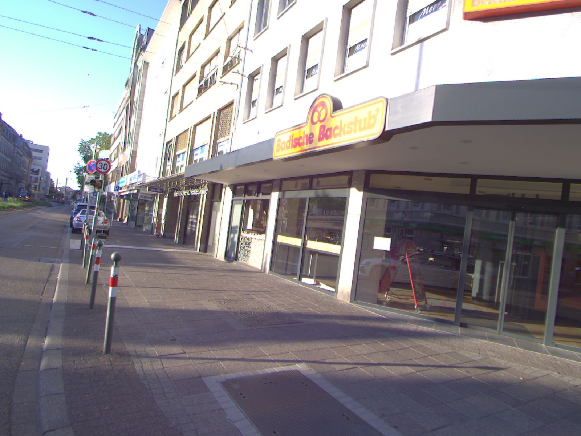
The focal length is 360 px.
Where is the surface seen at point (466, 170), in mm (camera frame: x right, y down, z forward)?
(3141, -821, 6533)

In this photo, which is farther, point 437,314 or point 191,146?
point 191,146

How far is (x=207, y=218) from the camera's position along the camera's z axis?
16108 mm

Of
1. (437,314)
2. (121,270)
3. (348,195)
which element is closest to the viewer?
(437,314)

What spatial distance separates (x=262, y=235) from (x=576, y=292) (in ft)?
30.5

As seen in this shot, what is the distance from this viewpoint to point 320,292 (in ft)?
25.6

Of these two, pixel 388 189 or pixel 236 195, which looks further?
pixel 236 195

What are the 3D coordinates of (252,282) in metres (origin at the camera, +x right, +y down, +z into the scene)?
(-0.90, 1.46, 8.39)

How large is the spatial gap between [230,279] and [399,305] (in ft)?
12.7

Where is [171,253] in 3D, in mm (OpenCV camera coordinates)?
(-4554, 1316, 13540)

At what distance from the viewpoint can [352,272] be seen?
290 inches

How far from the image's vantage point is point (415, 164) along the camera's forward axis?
6557 mm

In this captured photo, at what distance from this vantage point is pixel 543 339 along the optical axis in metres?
5.98

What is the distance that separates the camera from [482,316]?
7.77 m

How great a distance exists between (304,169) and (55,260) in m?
6.81

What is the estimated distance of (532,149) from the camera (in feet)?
16.0

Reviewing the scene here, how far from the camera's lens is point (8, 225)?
17.3 meters

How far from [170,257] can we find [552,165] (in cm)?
1061

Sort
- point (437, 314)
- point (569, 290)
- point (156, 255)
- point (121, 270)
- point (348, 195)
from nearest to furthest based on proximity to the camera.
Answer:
point (437, 314) → point (348, 195) → point (121, 270) → point (569, 290) → point (156, 255)

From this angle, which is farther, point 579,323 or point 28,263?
point 579,323

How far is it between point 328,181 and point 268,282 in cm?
312

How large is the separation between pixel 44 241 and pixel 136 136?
26.6m

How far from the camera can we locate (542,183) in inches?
261
